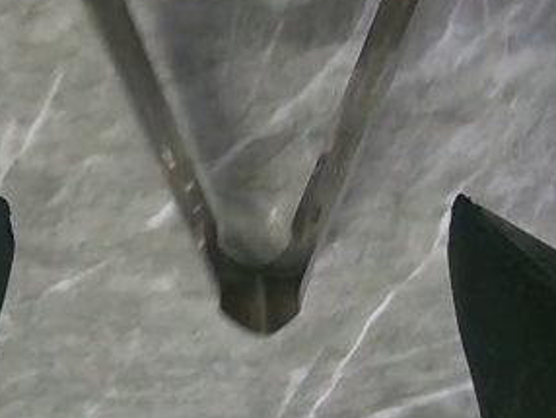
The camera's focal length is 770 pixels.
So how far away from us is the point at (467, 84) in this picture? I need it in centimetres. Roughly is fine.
19 cm from the camera.
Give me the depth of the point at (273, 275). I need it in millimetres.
Around 236 mm.
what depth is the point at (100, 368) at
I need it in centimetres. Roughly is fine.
The camera is 28 cm from the point at (100, 368).
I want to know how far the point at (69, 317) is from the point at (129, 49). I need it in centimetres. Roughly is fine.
Just about 11 cm.
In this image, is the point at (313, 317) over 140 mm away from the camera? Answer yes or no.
Yes
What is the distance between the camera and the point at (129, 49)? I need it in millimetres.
177 mm from the camera.
